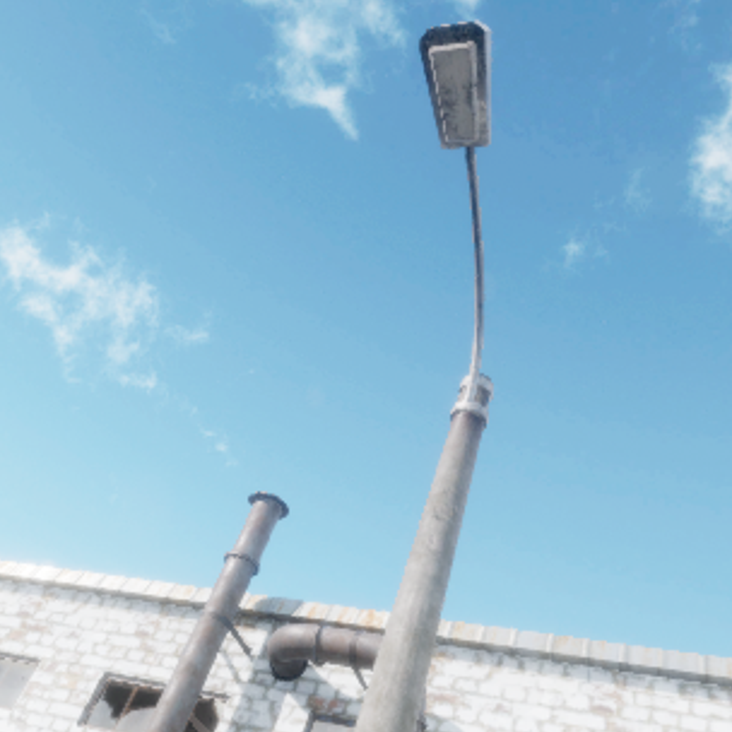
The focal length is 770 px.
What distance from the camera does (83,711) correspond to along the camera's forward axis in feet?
48.8

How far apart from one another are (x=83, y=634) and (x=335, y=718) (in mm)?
5999

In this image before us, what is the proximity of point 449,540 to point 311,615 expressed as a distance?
10495mm

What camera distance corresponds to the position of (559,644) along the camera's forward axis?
13063 mm

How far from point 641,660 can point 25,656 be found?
12153mm

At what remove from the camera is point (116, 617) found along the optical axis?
16.3m

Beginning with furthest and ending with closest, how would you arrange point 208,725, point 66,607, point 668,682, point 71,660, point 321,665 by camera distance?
point 208,725
point 66,607
point 71,660
point 321,665
point 668,682

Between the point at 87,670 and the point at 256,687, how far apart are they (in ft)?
12.2

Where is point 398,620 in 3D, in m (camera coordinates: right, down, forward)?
(0.20, 1.55, 4.64)

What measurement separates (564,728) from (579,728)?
23cm

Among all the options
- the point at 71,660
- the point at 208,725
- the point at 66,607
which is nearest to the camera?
the point at 71,660

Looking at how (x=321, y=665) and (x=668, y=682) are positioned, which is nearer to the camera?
(x=668, y=682)

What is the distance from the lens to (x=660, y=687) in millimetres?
12339

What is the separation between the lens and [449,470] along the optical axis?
5412mm

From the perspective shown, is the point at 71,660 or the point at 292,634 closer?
the point at 292,634

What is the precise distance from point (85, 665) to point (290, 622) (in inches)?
168

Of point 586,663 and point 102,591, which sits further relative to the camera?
point 102,591

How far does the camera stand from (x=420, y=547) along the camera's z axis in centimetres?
499

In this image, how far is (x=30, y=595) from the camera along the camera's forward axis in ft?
57.1

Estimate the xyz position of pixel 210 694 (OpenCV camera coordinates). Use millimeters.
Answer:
(-2863, 6196, 14520)

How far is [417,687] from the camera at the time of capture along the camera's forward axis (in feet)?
14.4

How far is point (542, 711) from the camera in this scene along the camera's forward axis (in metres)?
12.6

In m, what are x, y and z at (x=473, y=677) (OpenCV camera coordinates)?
(1.86, 5.44, 13.30)
